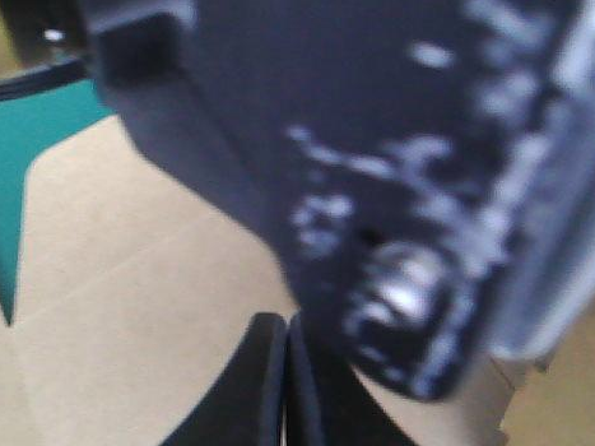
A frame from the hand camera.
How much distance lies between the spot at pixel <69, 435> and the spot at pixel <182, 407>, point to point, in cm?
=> Around 5.4 centimetres.
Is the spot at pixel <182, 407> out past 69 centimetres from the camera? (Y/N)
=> N.
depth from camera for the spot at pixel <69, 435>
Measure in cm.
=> Around 28.4 centimetres.
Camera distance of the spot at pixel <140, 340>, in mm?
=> Around 296 millimetres.
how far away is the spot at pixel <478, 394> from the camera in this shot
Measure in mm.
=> Around 258 millimetres.
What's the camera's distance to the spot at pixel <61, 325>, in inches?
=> Around 12.1 inches.
